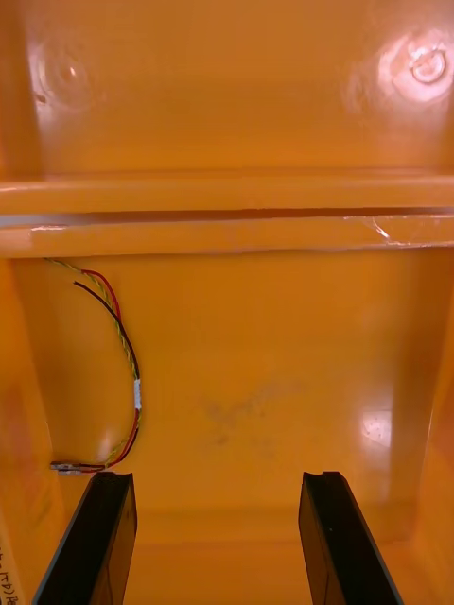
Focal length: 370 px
Order the point at (x=219, y=246) and the point at (x=235, y=429) by distance to the camera: which is closest? Return JSON.
Answer:
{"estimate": "point at (x=219, y=246)"}
Does the camera see the point at (x=369, y=255) from a shorter distance than the point at (x=319, y=227)? Return JSON.
Answer:
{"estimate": false}
Does the camera see the point at (x=332, y=87) at a greater distance than the point at (x=209, y=205)? Return JSON.
Answer:
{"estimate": true}
depth of the point at (x=200, y=394)
Use inches. Return JSON.
Answer:
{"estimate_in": 11.0}
Estimate how far the point at (x=319, y=227) lies from the point at (x=235, y=429) in the physical scene. Use inches. Return JSON.
Answer:
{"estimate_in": 7.0}
